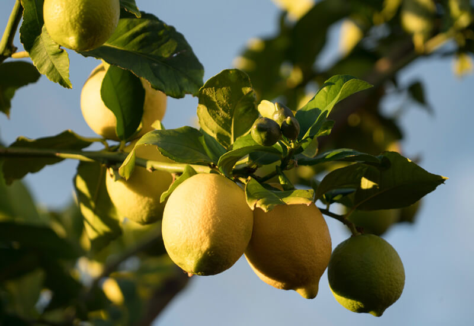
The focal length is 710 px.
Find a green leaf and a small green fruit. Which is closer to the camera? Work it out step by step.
Green leaf: at (153, 55), depth ≈ 59.7 cm
Small green fruit: at (265, 131), depth ≈ 48.9 cm
Depths: 48.9 < 59.7
Closer to the camera: small green fruit
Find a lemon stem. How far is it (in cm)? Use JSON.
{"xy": [341, 220], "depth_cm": 57.2}
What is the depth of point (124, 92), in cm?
60.3
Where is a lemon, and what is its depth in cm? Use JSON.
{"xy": [207, 224], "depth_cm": 48.6}
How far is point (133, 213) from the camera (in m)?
0.594
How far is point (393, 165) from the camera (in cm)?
54.5
